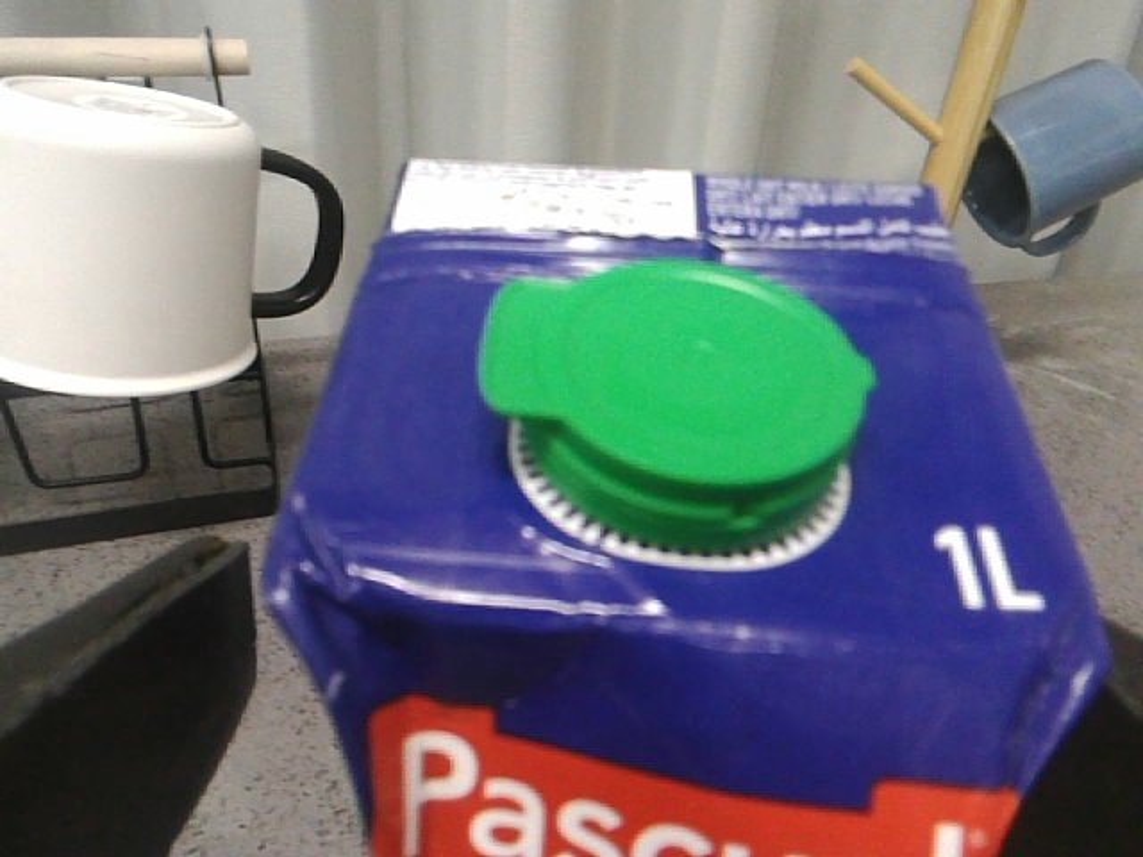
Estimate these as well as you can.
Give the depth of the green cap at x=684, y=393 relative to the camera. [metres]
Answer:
0.07 m.
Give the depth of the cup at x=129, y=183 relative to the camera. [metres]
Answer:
0.27 m.
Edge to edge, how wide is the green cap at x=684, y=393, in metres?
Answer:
0.03 m.
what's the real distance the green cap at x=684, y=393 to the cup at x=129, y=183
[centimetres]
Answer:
25 cm.
